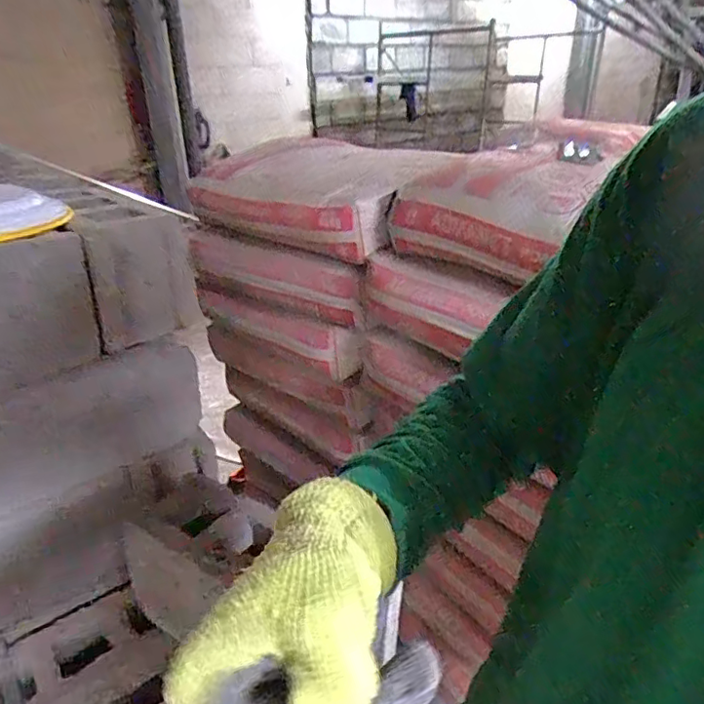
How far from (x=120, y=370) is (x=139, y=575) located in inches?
15.24

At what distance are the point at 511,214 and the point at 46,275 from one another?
0.610 meters

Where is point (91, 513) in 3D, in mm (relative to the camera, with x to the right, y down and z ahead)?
(-425, 263, 903)

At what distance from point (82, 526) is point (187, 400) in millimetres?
258

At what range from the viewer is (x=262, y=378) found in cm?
112.9

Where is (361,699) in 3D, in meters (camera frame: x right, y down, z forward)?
(0.003, 0.117, 0.187)

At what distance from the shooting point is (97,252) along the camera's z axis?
77.7 cm

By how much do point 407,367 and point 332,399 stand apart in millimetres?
277

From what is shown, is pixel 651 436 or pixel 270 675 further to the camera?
pixel 651 436

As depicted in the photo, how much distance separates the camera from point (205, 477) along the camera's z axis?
955 mm

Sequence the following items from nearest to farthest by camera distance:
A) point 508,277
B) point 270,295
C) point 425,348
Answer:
point 508,277 → point 425,348 → point 270,295

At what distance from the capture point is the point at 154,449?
929 millimetres

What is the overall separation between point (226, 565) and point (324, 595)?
2.105 ft

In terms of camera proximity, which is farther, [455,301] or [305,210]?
[305,210]

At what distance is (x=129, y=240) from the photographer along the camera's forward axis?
31.83 inches

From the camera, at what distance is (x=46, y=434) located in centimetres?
81.7

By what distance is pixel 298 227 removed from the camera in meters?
0.921

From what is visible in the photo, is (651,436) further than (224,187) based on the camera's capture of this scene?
No

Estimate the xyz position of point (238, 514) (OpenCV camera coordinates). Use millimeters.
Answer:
(-167, 238, 813)

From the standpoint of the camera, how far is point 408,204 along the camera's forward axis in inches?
30.14

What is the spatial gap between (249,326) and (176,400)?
209mm

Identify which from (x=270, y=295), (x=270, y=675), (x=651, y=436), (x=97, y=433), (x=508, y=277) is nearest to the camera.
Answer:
(x=270, y=675)

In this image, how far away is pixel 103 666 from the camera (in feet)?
2.730
